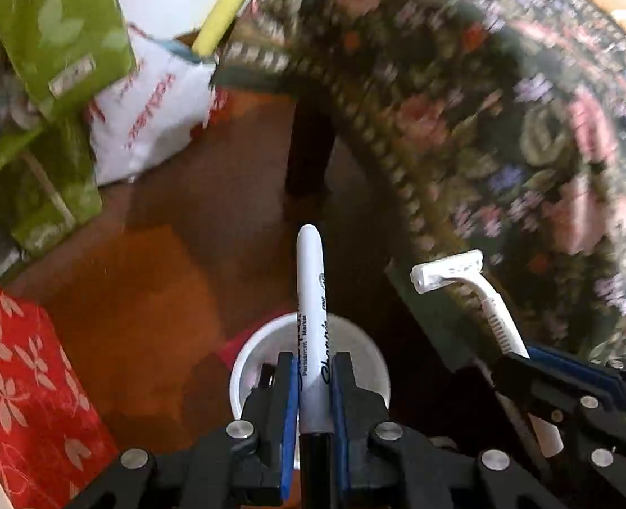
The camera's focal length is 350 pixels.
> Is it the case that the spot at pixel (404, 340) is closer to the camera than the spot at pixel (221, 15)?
yes
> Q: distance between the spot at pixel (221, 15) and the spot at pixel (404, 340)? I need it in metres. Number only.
0.899
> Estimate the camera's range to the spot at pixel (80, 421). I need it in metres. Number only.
0.390
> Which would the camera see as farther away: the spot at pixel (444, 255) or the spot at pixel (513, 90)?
spot at pixel (444, 255)
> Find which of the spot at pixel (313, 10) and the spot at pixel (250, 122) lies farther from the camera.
spot at pixel (250, 122)
